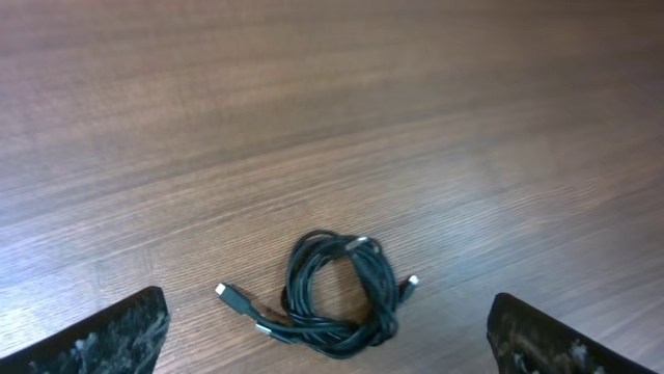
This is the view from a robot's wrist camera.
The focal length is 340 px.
1. What depth would a depth sensor at the camera report for the point at (503,302)? A rough figure will do. Reply in plain English.
The range from the camera to the point at (503,302) is 9 centimetres.
2. Give me the depth of the point at (270,50). A rough figure will do. Reply in plain English.
The distance between the lens and the point at (270,50) is 33 centimetres.
3. What's the 3D distance the point at (409,287) to the point at (270,50)? A rough figure will do. Reply in plain English.
Taking depth into account, the point at (409,287) and the point at (270,50) are 26 centimetres apart.
4. Estimate how far from the lens the point at (409,287) is. A rough figure will do. Reply in plain English.
The point at (409,287) appears at a camera distance of 30 centimetres.
5. is the point at (218,262) more distant from the lens than the point at (602,223)
Answer yes or no.
no
6. Checking: how far is the point at (187,84) from my camera right now? A rough figure will do. Reply in plain English.
The point at (187,84) lies at roughly 30 centimetres from the camera.
